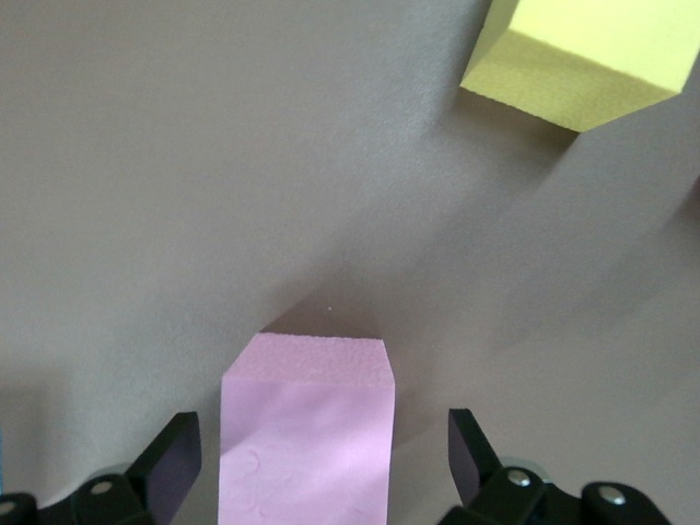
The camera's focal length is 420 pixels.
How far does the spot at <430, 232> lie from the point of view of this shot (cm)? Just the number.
19.9
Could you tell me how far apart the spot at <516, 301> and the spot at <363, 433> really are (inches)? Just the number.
4.0
